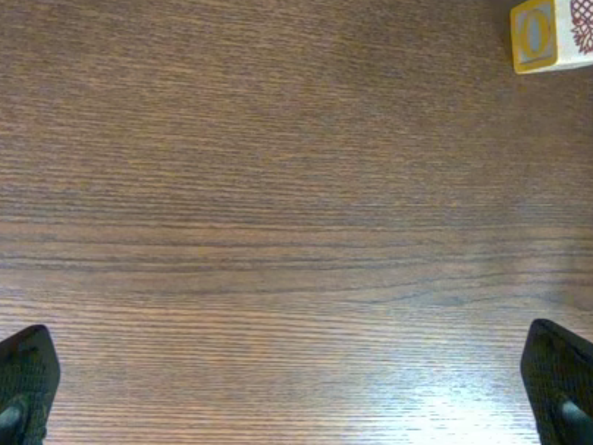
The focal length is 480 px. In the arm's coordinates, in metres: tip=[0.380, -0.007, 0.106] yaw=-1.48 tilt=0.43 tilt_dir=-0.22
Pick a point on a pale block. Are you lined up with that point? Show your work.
Pale block: at (567, 21)
Going straight down, the gripper lands at: (254, 246)
Gap right in the image ≈ 0.124 m
Gap up in the image ≈ 0.094 m
Image right, in the arm's axes = (cos(yaw), sin(yaw)) = (cos(-1.48), sin(-1.48)) = (0.091, -0.996)
Image up, in the arm's axes = (-sin(yaw), cos(yaw)) = (0.996, 0.091)
Move = gap right * image right + gap up * image up = 0.124 * (0.091, -0.996) + 0.094 * (0.996, 0.091) = (0.105, -0.115) m
Goal = tip + move = (0.380, -0.007) + (0.105, -0.115) = (0.485, -0.122) m
Distance to move = sqrt(0.105^2 + (-0.115)^2) = 0.156 m
Lined up (within 0.02 m)? 0.156 >= 0.02, so no
